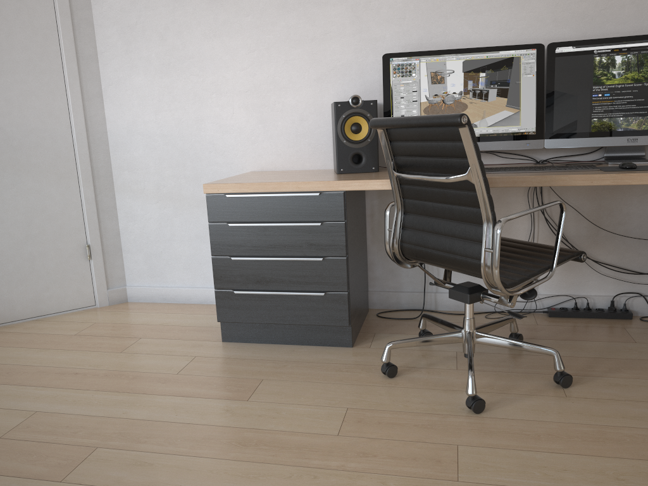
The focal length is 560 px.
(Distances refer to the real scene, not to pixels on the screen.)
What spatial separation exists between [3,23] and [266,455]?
2.51 metres

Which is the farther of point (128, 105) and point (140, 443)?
point (128, 105)

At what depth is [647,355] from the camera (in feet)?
7.46

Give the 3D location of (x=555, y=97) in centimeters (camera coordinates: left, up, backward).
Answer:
(-103, 65, -249)

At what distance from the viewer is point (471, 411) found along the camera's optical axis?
1915 mm

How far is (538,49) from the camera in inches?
97.9

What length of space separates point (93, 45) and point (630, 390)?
3022 millimetres

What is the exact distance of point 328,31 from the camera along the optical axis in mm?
2769

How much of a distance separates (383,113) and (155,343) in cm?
157

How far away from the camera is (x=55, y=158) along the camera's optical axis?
3.03 metres

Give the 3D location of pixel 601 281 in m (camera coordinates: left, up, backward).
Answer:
(-1.35, -0.19, -2.74)

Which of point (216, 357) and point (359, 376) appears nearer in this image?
point (359, 376)

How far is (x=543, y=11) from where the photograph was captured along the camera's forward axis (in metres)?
2.54

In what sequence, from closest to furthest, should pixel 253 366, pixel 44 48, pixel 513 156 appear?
pixel 253 366 → pixel 513 156 → pixel 44 48

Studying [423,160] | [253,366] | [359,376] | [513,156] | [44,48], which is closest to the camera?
[423,160]

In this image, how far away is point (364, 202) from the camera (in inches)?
111

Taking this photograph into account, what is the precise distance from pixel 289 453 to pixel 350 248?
0.97m

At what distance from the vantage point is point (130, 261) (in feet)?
10.8

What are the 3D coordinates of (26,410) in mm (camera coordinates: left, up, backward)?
(1096, -617, -2070)

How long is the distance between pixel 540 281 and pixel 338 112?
3.84ft

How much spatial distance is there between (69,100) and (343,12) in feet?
5.04

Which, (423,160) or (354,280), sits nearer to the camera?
(423,160)

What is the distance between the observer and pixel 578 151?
2634mm
